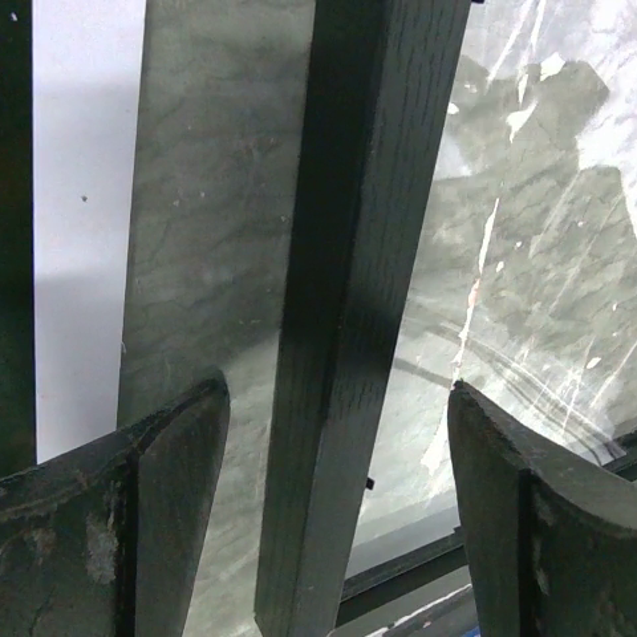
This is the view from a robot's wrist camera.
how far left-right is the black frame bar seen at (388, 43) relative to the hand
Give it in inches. 0.4 in right
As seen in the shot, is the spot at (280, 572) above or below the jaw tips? below
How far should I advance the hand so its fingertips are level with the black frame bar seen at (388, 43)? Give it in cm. roughly 2.0 cm
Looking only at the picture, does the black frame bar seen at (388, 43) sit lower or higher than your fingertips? higher
